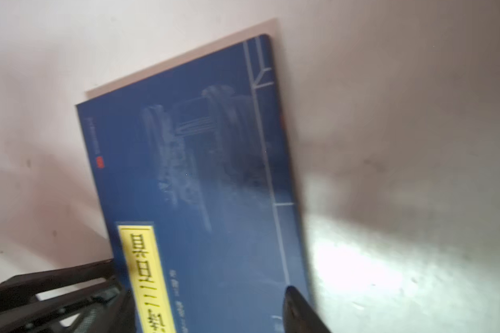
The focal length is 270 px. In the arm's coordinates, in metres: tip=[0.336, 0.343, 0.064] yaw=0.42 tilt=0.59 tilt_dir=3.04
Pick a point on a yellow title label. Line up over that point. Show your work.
Yellow title label: at (137, 236)
Going straight down, the gripper lands at: (263, 240)
Error right in the picture ~ -0.086 m
Error up in the picture ~ -0.019 m
Picture right, in the arm's axes = (cos(yaw), sin(yaw)) = (cos(0.42), sin(0.42)) = (0.913, 0.408)
Picture up, in the arm's axes = (-sin(yaw), cos(yaw)) = (-0.408, 0.913)
Move = error right * picture right + error up * picture up = -0.086 * (0.913, 0.408) + (-0.019) * (-0.408, 0.913) = (-0.071, -0.052) m
New position = tip + move = (0.336, 0.343) + (-0.071, -0.052) = (0.265, 0.291) m
Length of the move = sqrt((-0.071)**2 + (-0.052)**2) = 0.088 m
Lined up before moving (within 0.02 m)? 0.088 >= 0.02, so no
